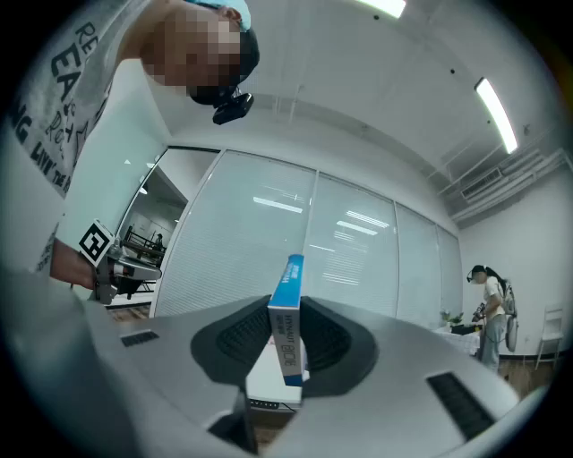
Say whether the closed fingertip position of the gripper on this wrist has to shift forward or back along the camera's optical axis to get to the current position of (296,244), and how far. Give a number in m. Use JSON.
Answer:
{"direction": "forward", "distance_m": 1.004}

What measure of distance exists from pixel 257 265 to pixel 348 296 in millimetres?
813

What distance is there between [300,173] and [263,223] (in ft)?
2.23

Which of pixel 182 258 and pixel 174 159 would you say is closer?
pixel 182 258

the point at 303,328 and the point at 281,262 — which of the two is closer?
the point at 303,328

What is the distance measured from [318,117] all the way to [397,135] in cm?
127.8

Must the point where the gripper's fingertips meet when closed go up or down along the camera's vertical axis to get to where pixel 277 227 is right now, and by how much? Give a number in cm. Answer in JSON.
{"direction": "up", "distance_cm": 6.9}

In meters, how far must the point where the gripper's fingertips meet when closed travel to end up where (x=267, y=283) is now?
0.95

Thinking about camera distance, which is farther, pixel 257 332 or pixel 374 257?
pixel 374 257

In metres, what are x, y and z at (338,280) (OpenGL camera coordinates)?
(0.430, -0.432, -1.063)

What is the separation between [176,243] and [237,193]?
0.69 metres

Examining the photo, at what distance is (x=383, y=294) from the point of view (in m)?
1.08

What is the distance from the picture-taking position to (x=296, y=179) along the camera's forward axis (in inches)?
52.54

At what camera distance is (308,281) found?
102.4 centimetres

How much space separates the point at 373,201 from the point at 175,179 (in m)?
3.01

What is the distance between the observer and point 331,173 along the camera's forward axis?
1.41 metres

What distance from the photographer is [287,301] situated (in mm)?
95

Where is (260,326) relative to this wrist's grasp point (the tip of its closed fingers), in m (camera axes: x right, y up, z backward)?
(-0.012, -0.016, 0.024)

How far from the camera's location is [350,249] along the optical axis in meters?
1.17

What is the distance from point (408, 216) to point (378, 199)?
0.58m

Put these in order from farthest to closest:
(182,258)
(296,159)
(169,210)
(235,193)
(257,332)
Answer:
(169,210) → (296,159) → (235,193) → (182,258) → (257,332)

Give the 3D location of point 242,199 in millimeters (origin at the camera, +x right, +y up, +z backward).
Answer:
(-414, 276, -1162)

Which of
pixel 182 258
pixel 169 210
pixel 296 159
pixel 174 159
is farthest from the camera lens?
pixel 169 210

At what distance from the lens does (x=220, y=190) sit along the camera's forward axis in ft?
3.80

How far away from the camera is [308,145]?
153.1 centimetres

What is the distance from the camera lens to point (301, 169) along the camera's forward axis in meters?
1.39

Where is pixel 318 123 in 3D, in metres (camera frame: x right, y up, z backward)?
(0.468, 1.645, -1.751)
